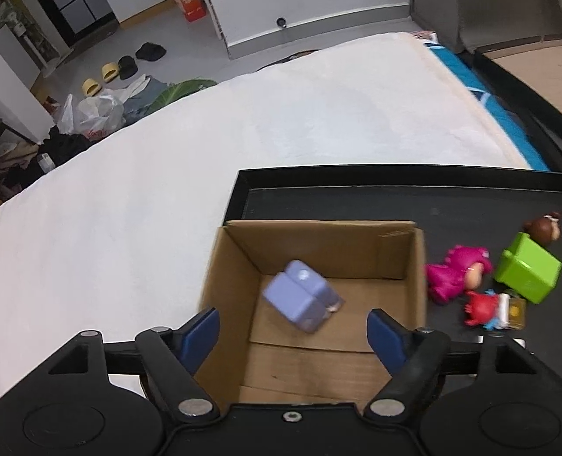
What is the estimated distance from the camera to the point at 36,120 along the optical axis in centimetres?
132.9

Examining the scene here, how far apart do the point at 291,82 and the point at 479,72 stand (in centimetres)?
33.9

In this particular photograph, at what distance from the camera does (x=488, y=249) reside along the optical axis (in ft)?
0.94

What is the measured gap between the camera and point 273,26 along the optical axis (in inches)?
50.58

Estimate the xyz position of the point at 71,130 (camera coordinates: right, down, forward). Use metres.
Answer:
(-0.872, -0.411, 1.107)

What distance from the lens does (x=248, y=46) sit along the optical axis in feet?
4.37

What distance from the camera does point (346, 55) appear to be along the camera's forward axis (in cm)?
48.7

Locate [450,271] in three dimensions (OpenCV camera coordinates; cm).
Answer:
(15.2, 3.9, 26.5)

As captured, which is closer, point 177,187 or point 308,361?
point 308,361

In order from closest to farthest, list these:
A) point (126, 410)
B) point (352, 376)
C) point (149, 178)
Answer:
point (126, 410) → point (352, 376) → point (149, 178)

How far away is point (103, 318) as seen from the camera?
0.36m

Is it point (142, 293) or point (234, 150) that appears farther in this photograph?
point (234, 150)

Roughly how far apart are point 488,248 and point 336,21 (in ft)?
4.62

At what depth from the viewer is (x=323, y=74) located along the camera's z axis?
0.48 meters

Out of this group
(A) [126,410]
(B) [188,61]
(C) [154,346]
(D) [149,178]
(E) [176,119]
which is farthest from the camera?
(B) [188,61]

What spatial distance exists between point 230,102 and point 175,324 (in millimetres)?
347

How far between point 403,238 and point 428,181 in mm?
139

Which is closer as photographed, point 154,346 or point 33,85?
point 154,346

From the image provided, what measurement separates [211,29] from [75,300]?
1.69m

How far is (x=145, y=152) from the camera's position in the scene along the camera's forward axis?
1.608 feet

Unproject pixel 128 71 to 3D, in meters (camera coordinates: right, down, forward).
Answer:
(-0.853, -0.874, 1.518)

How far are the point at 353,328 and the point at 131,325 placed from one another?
0.844ft

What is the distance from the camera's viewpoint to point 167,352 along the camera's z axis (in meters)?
0.08
